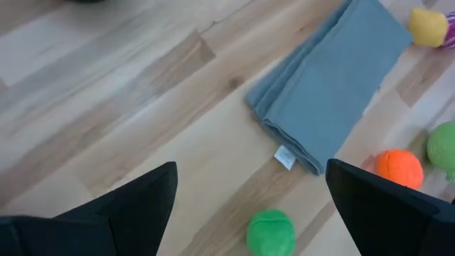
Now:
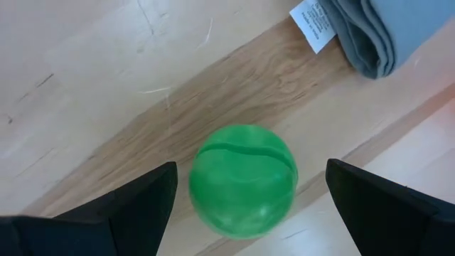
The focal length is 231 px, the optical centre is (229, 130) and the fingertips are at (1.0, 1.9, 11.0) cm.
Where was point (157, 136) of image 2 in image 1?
[226, 220]
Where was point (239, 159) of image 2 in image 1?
[270, 225]
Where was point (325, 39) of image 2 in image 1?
[291, 162]
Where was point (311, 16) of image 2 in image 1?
[283, 154]
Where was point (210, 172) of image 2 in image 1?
[258, 233]
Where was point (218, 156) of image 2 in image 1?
[261, 225]
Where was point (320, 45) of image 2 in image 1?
[290, 165]
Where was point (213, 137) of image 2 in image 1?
[255, 217]
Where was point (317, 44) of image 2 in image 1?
[288, 165]
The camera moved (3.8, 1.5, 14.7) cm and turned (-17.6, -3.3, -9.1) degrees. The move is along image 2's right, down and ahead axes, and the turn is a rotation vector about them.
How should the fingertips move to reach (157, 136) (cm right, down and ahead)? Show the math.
In image 1: (226, 220)
Lens distortion: small
Corrected for the turn = (226, 220) rotated by (17.6, 3.3, 9.1) degrees = (231, 145)
Parallax in x = 231 - 157 = 74 px
Pixels from centre = 231 - 229 = 2 px
Depth = (focal length * move right - pixels from centre * move ahead) / parallax = (231 * 3.8 - 2 * 14.7) / 74 = (877.8 - 29.4) / 74 = 848.4 / 74 = 11.5 cm
Right of the camera = (x - centre x) * depth / focal length = (157 - 229) * 11.5 / 231 = -3.6 cm
Down from the camera = (y - centre y) * depth / focal length = (136 - 130) * 11.5 / 231 = 0.3 cm
From the fingertips = (right, down, depth) - fingertips = (-3.6, 0.3, 11.5) - (1.0, 1.9, 11.0) = (-4.6, -1.6, 0.5) cm
If I closed now, would that point be between the fingertips? maybe
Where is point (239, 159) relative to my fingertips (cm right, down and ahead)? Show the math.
In image 1: (270, 225)
Lens distortion: small
Corrected for the turn = (270, 225) rotated by (17.6, 3.3, 9.1) degrees = (271, 156)
Parallax in x = 271 - 239 = 32 px
Pixels from centre = 271 - 229 = 42 px
Depth = (focal length * move right - pixels from centre * move ahead) / parallax = (231 * 3.8 - 42 * 14.7) / 32 = (877.8 - 617.4) / 32 = 260.4 / 32 = 8.1 cm
Right of the camera = (x - centre x) * depth / focal length = (239 - 229) * 8.1 / 231 = 0.4 cm
Down from the camera = (y - centre y) * depth / focal length = (159 - 130) * 8.1 / 231 = 1.0 cm
From the fingertips = (right, down, depth) - fingertips = (0.4, 1.0, 8.1) - (1.0, 1.9, 11.0) = (-0.6, -0.9, -2.9) cm
If I closed now, would that point be between the fingertips? maybe
